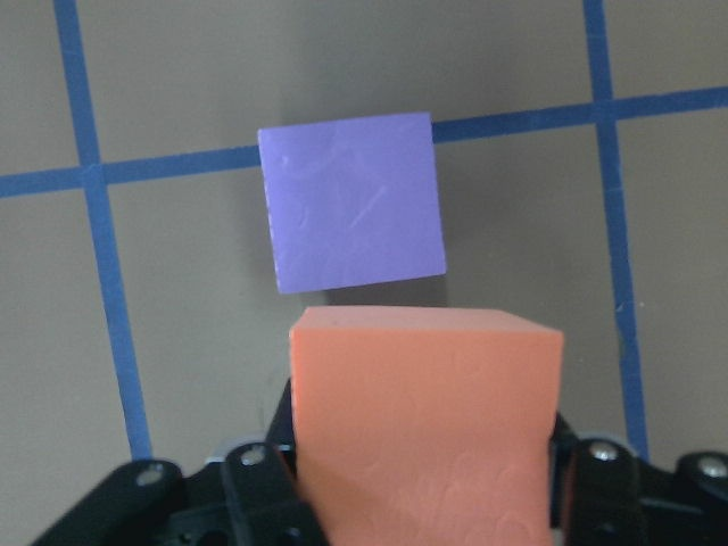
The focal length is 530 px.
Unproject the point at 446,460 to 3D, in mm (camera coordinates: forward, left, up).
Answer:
(116, -17, -41)

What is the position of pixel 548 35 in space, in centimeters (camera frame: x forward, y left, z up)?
(24.0, -8.3, 10.9)

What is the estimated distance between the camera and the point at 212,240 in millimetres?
234

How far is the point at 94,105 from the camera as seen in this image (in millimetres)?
231

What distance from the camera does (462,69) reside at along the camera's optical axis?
23.8cm

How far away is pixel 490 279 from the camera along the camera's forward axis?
24.0cm

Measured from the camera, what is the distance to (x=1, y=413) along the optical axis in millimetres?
231

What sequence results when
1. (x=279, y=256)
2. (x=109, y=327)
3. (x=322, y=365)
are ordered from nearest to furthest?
(x=322, y=365) → (x=279, y=256) → (x=109, y=327)

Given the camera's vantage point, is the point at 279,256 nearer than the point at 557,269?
Yes

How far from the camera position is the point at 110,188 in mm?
232

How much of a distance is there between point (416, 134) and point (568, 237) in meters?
0.104

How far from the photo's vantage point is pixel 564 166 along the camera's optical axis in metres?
0.241

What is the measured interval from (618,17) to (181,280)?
23.2 centimetres

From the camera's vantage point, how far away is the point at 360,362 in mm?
115

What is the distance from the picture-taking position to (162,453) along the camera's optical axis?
0.774 ft

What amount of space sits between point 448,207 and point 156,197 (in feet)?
0.426

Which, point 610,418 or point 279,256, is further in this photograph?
point 610,418

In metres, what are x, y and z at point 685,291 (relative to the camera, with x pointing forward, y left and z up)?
(0.247, -0.149, -0.008)

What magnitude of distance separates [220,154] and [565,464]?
186 millimetres

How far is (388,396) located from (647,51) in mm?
221

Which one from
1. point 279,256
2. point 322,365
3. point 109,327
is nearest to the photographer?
point 322,365

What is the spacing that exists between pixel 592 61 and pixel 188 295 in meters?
0.211

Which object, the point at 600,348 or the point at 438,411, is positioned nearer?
the point at 438,411
